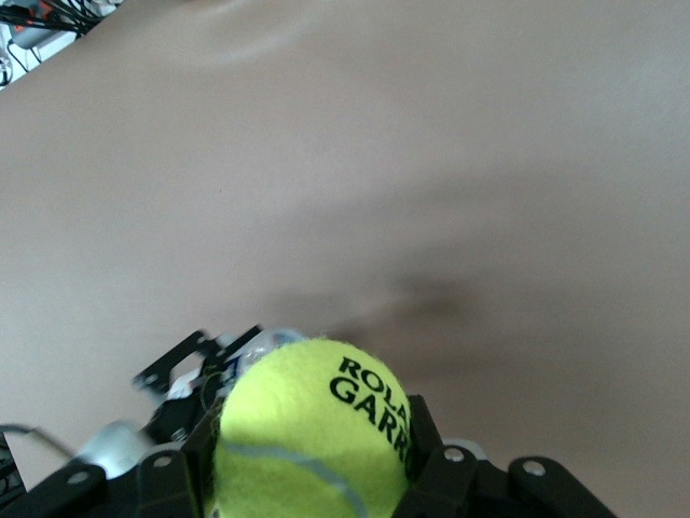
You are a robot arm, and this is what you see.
Between the surface at (291, 401) and the surface at (181, 116), the one more in the foreground is the surface at (291, 401).
From the viewpoint of this photo, the surface at (253, 277) is 56 centimeters away.
The surface at (107, 281) lies at roughly 73 centimeters from the camera.
The estimated distance from the surface at (64, 22) to the surface at (107, 281) is 41 centimeters.
The camera is separated from the surface at (64, 22) by 61 centimeters.
Behind the surface at (591, 399), at a greater camera distance, sits the surface at (333, 322), by 12 centimeters.
The distance separating the surface at (181, 116) and the surface at (333, 322) is roughly 34 centimeters.
The surface at (591, 399) and the surface at (291, 401) are 40 centimeters apart.
